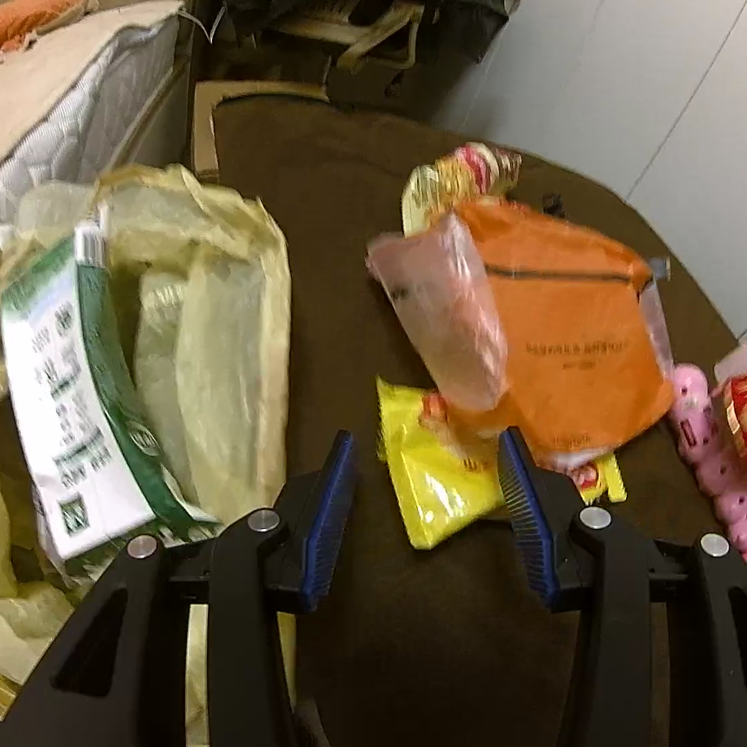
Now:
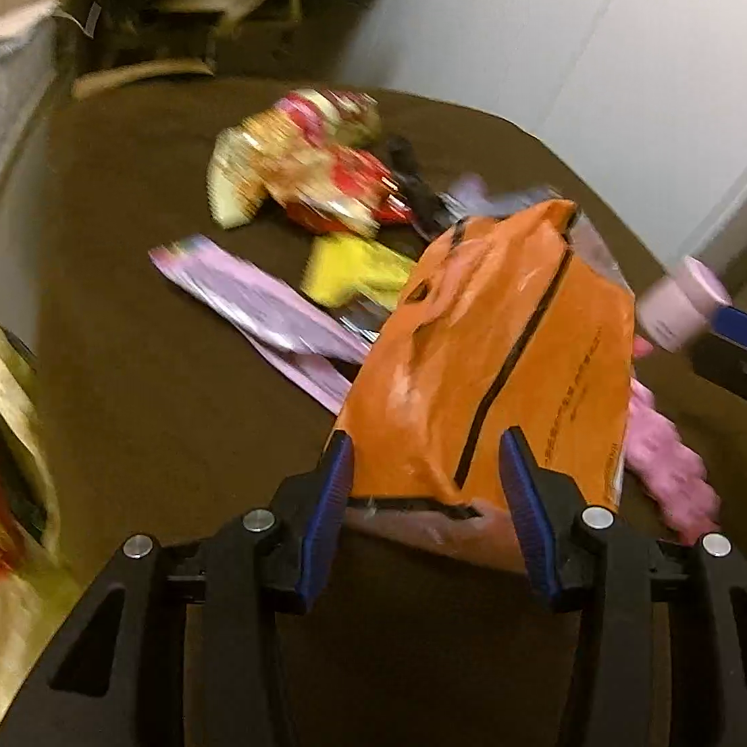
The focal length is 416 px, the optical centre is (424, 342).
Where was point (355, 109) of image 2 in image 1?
[509, 166]
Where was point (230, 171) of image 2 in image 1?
[421, 200]
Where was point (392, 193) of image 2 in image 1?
hidden
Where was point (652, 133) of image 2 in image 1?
[734, 210]
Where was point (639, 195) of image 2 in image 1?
[718, 268]
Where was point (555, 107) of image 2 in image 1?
[648, 177]
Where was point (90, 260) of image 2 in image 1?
[290, 246]
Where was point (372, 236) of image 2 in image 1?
hidden
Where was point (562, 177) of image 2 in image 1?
[655, 245]
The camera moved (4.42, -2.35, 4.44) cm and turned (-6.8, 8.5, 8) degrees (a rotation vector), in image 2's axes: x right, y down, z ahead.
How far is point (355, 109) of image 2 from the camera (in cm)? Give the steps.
In image 1: (509, 166)
Lens distortion: too large to triangulate
Estimated depth ≈ 23.0 cm
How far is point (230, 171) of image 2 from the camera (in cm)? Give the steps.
In image 1: (421, 200)
Lens distortion: too large to triangulate
Estimated depth ≈ 17.3 cm
